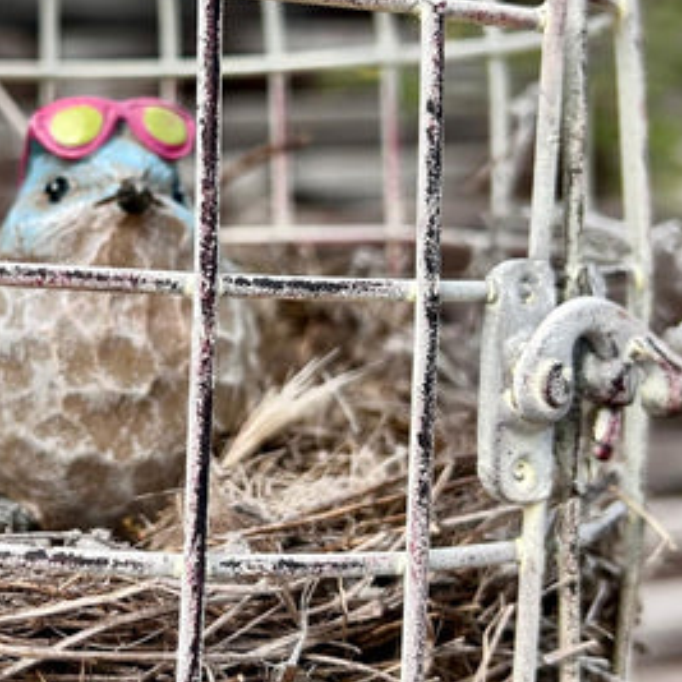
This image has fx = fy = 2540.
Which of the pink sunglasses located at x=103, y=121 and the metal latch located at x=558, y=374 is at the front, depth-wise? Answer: The metal latch.
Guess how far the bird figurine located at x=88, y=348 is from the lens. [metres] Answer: Roughly 0.412 m.
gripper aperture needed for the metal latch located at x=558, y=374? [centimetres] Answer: Roughly 3.0 cm.
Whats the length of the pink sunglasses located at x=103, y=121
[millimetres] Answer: Roughly 29 mm.
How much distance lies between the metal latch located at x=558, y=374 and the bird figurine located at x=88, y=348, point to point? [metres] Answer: Roughly 0.089 m.
